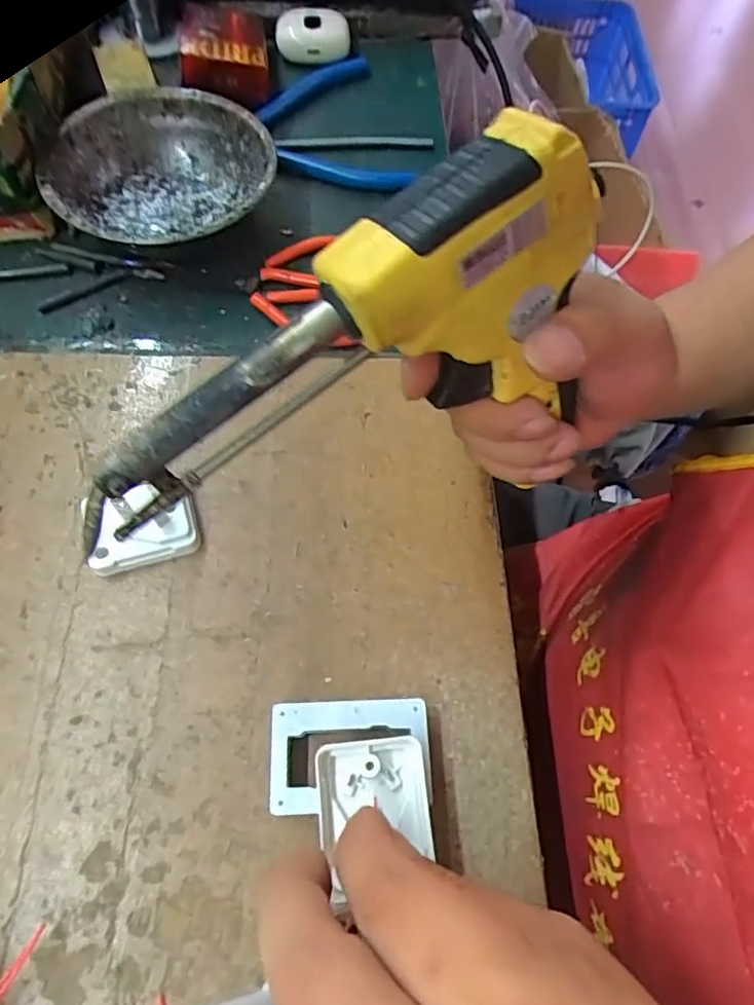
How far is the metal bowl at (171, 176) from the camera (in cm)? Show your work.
Edge pixels: (36, 170), (277, 169)
Real span ≈ 14.3 cm
Span in the image = sqrt((277 - 36)^2 + (170 - 169)^2) = 241 px
Focal length ≈ 600 px
Depth = focal length * real span / span in the image = 600 * 14.3 / 241 = 35.6 cm
